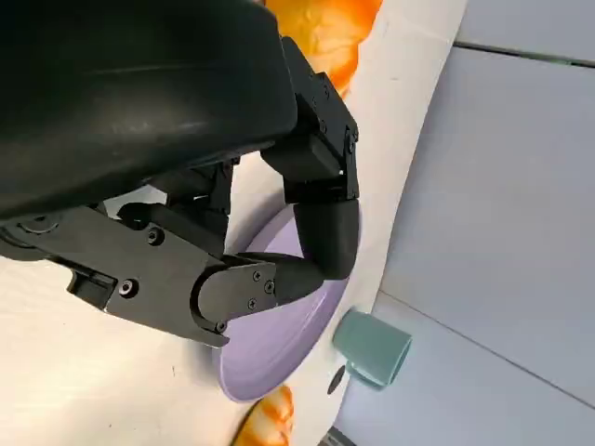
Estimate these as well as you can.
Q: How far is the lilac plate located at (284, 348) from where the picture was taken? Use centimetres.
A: The lilac plate located at (284, 348) sits about 38 centimetres away.
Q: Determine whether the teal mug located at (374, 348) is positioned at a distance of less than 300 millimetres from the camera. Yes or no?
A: no
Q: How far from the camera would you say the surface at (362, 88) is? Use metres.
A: Close to 0.32 metres.
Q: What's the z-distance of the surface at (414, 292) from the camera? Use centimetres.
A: The depth is 60 centimetres.
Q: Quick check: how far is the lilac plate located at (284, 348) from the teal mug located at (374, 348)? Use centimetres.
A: approx 18 centimetres
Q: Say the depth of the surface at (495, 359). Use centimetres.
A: Depth: 55 centimetres.
